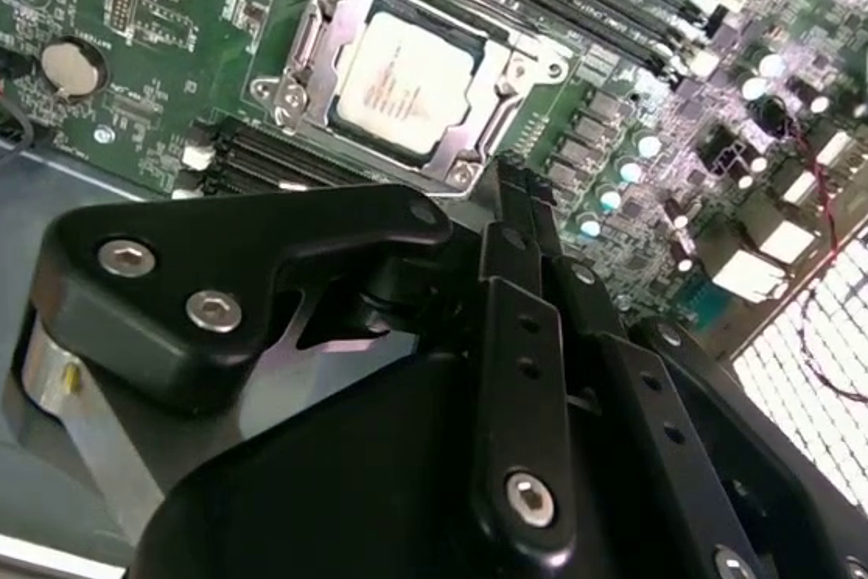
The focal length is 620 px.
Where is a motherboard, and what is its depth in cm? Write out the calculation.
Pixel: (235, 31)
Opposite edges: (14, 97), (864, 97)
Span in pixels = 864 - 14 = 850 px
Actual span ~ 32.2 cm
Depth = focal length * actual span / span in pixels = 620 * 32.2 / 850 = 23.5 cm
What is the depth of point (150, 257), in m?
0.07
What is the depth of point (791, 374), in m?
0.22
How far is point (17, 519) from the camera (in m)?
0.14
